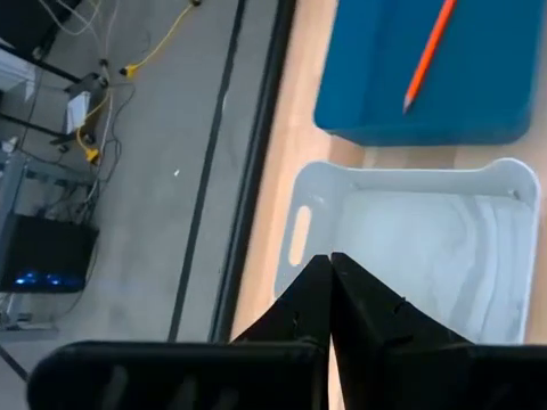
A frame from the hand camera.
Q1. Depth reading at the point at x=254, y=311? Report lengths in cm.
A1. Roughly 44.2 centimeters

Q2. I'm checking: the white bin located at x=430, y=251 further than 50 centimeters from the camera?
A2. No

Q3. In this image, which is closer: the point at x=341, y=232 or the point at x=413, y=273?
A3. The point at x=413, y=273

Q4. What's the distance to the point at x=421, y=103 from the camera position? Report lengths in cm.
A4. Roughly 35.9 centimeters

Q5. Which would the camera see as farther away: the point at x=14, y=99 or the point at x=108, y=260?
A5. The point at x=14, y=99

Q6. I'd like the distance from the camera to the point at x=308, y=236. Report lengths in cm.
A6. Roughly 35.5 centimeters

